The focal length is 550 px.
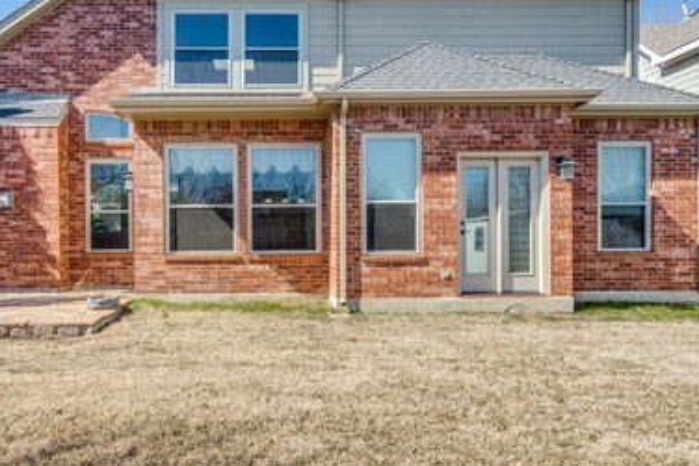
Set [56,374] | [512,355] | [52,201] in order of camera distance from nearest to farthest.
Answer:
[56,374]
[512,355]
[52,201]

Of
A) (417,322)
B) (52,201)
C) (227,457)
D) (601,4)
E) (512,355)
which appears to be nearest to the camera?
(227,457)

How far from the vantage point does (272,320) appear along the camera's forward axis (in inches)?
311

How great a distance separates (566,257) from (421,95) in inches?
132

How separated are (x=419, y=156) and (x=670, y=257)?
4795 millimetres

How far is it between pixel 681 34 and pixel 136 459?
57.5ft

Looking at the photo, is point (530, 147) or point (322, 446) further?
point (530, 147)

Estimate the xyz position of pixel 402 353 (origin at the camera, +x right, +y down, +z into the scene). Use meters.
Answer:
(0.54, 1.35, 6.31)

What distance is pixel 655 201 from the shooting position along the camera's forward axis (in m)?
10.2

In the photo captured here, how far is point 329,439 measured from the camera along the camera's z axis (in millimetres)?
3849

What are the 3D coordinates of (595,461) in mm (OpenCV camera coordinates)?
(1512, 1444, 3768)

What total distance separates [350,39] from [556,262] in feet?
19.0

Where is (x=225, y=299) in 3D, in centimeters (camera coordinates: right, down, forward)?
(-212, 113, 907)

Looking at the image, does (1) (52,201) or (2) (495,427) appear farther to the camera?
(1) (52,201)

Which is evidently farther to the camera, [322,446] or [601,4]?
[601,4]

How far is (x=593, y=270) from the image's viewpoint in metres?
10.1

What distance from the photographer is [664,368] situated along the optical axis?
6.12 metres

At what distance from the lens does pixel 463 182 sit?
29.6 ft

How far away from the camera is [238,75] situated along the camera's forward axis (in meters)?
10.7

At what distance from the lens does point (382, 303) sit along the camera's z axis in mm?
8596

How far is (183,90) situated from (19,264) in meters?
4.58

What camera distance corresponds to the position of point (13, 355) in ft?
18.5

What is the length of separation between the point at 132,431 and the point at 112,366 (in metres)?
1.80
